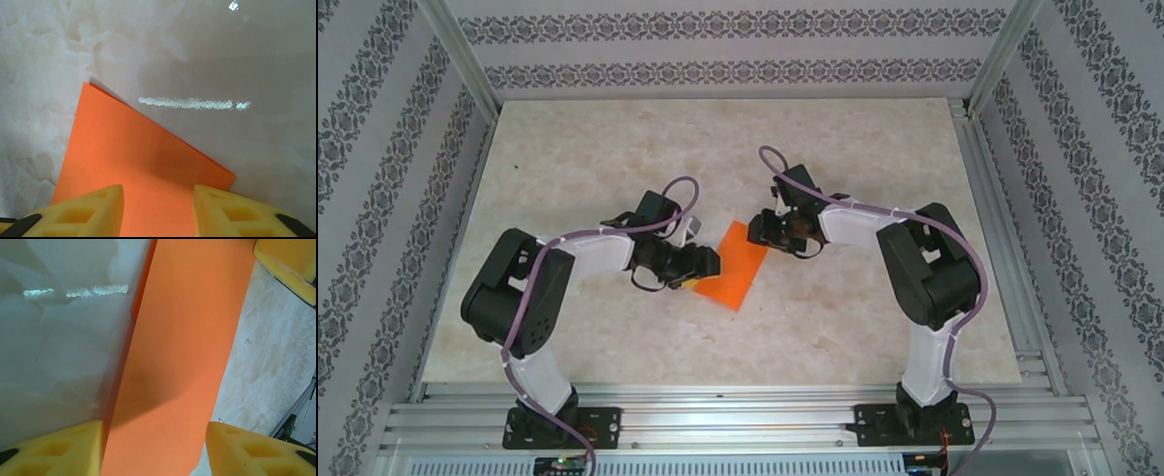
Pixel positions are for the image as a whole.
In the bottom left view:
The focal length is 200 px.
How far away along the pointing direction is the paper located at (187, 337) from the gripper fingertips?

About 1.7 in, forward only.

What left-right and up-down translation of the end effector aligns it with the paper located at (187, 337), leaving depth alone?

Move the gripper 0.7 in right and 1.2 in up.

